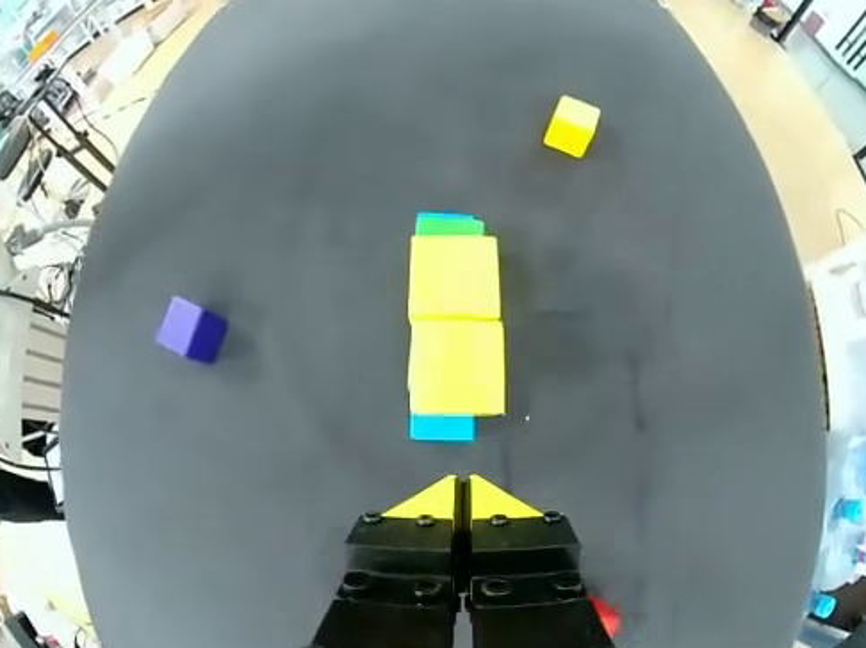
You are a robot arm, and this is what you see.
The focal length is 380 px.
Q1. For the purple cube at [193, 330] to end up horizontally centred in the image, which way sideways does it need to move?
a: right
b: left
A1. a: right

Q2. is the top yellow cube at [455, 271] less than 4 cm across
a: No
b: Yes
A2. b: Yes

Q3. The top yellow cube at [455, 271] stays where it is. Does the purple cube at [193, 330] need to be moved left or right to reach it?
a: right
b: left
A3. a: right

